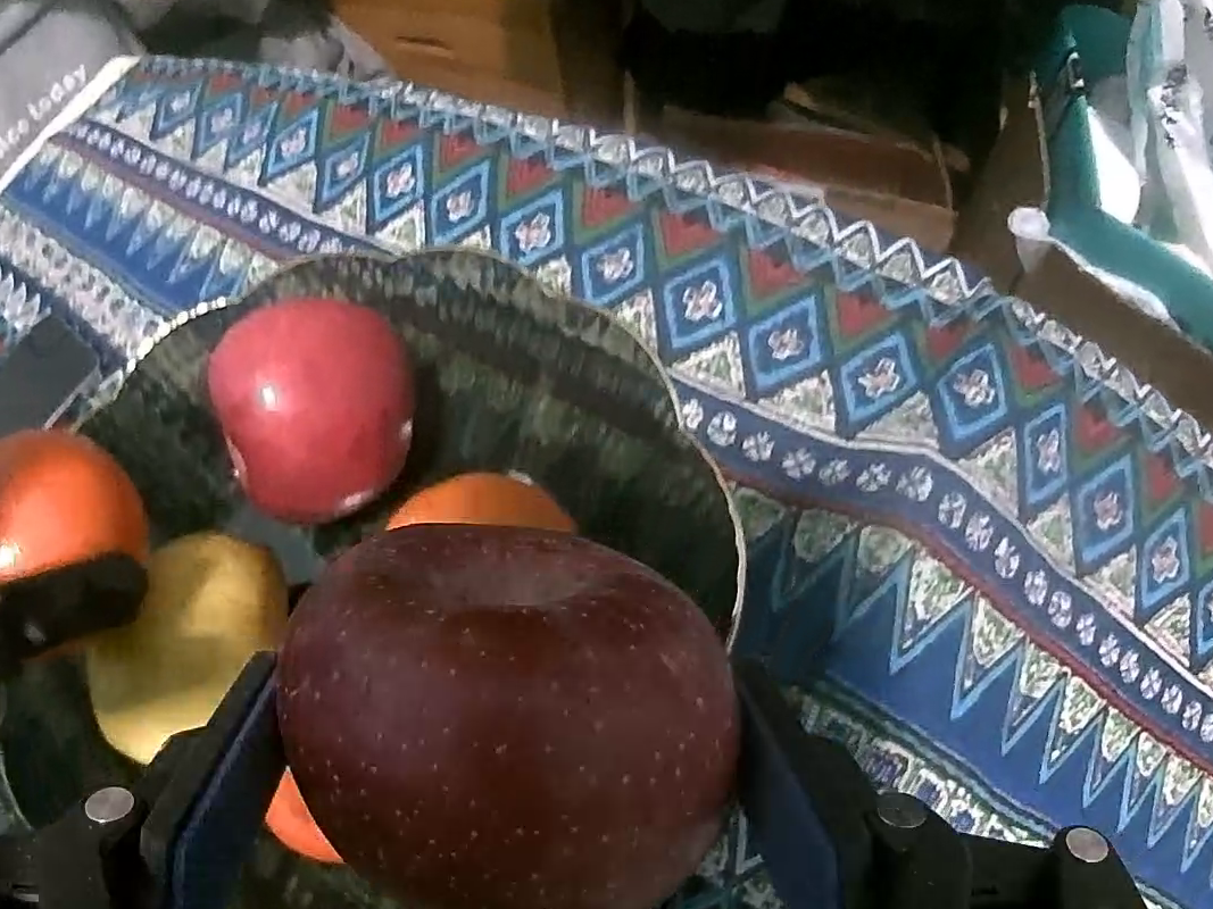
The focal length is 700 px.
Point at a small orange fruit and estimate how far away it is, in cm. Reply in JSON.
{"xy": [499, 499], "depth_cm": 18.0}
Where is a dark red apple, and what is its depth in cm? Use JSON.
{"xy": [506, 715], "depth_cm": 8.1}
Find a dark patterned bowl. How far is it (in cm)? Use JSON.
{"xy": [531, 381], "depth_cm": 22.5}
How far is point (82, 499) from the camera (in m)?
0.153
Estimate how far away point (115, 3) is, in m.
0.383
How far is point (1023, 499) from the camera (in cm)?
17.5
